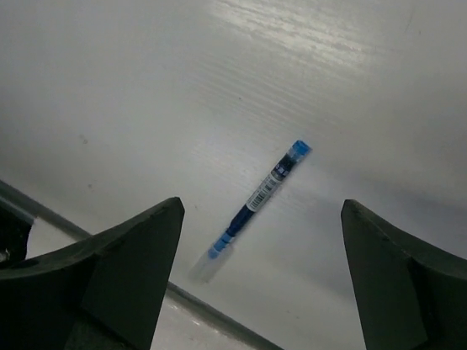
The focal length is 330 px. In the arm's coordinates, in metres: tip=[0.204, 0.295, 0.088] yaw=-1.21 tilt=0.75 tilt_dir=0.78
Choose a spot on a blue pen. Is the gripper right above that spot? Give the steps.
Blue pen: pixel (220, 251)
Where the gripper would land: (304, 174)
Offset right in the image ≈ -0.064 m
Offset up in the image ≈ -0.064 m
Image right, in the arm's axes = (cos(yaw), sin(yaw)) = (cos(-1.21), sin(-1.21)) = (0.353, -0.936)
Image up, in the arm's axes = (-sin(yaw), cos(yaw)) = (0.936, 0.353)
Move = offset right × image right + offset up × image up = -0.064 × (0.353, -0.936) + (-0.064) × (0.936, 0.353) = (-0.082, 0.037) m
Target = tip + move = (0.204, 0.295) + (-0.082, 0.037) = (0.122, 0.332) m
Length of the move = √((-0.082)² + 0.037²) = 0.090 m
Lined up (within 0.02 m)? 0.090 ≥ 0.02, so no
